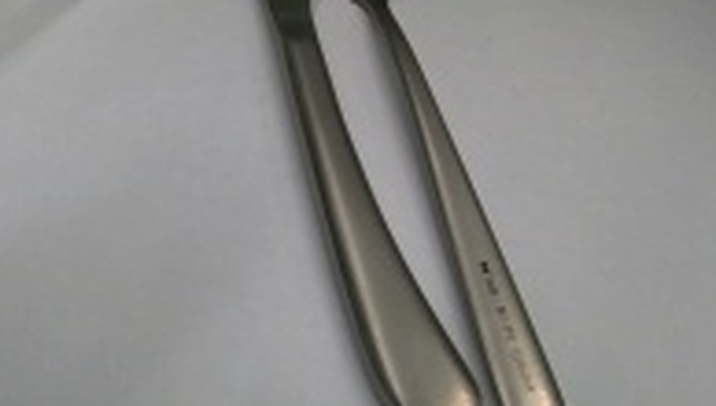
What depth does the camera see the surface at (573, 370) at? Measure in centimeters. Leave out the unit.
17.2
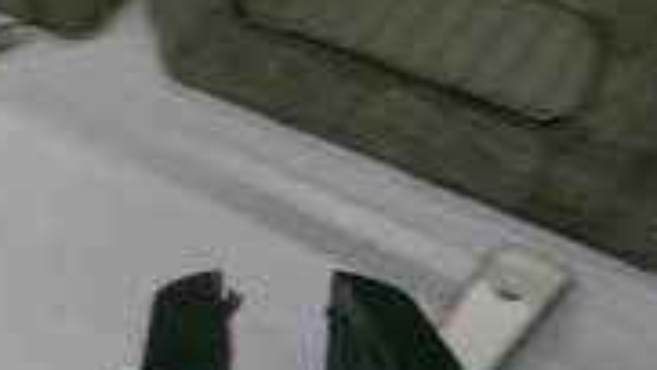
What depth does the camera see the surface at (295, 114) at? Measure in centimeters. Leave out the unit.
21.1
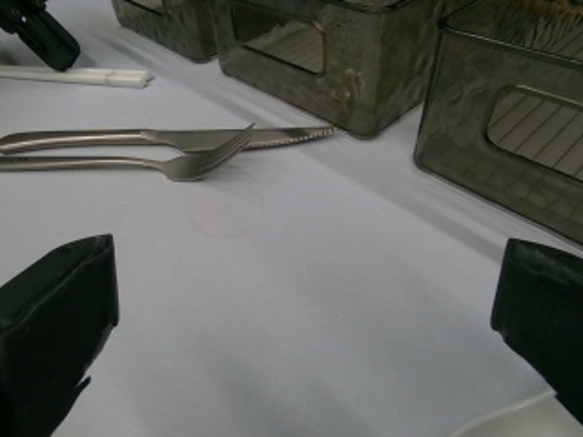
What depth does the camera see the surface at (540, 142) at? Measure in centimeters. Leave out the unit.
23.7
